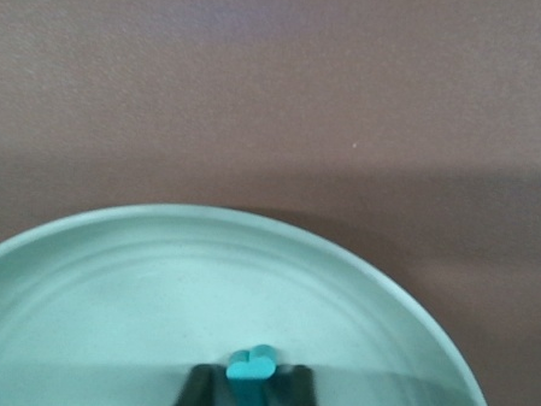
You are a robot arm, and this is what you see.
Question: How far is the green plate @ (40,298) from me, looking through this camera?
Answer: 5.8 inches.

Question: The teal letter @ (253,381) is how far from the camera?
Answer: 5.7 inches.

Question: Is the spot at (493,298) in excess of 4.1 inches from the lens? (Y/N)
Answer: Y.

